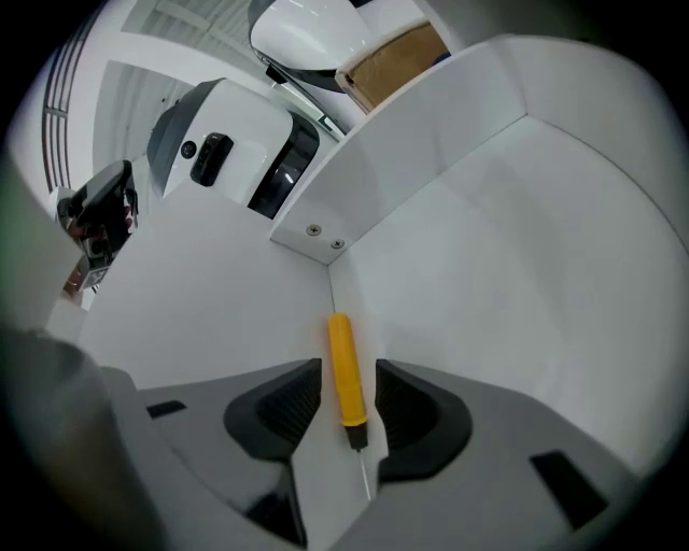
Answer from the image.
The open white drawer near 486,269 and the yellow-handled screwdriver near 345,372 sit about 13.8cm from each other.
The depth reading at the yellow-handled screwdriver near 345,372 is 13.5cm.
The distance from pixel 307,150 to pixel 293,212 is 45.4cm.
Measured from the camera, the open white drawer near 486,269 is 8.7cm away.
